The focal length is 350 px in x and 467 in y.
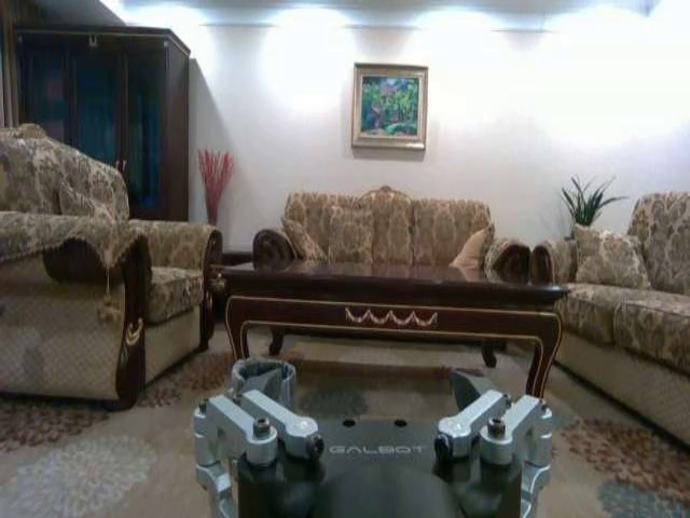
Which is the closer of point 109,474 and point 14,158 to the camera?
point 109,474

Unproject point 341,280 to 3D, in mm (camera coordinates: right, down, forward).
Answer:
(-48, 62, 1665)

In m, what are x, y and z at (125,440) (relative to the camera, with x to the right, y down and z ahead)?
(-0.897, 0.531, 1.366)

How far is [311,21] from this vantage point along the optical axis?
3587 mm

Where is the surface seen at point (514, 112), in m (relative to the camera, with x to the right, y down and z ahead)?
(1.651, -1.134, 3.522)

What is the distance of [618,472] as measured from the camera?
4.298 feet

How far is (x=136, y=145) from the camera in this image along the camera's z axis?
3397 millimetres

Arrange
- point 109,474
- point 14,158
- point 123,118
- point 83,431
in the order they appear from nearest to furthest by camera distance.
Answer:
point 109,474 → point 83,431 → point 14,158 → point 123,118

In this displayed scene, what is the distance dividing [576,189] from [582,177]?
0.108 metres

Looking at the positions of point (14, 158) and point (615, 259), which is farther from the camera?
point (615, 259)

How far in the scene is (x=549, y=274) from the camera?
244.8 centimetres

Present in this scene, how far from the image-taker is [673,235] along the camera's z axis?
2132mm

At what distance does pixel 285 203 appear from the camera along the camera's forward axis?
12.088 ft

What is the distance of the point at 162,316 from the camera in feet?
5.895

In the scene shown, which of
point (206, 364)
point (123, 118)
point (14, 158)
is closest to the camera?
point (14, 158)

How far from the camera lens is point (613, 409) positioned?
179.2cm

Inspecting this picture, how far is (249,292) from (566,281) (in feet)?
6.719

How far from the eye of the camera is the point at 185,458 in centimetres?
128.6

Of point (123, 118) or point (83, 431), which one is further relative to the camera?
point (123, 118)

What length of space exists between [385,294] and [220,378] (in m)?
1.027

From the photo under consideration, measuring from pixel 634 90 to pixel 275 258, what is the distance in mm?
3650

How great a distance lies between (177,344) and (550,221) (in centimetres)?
347.7

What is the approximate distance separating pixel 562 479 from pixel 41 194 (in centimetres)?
251.5
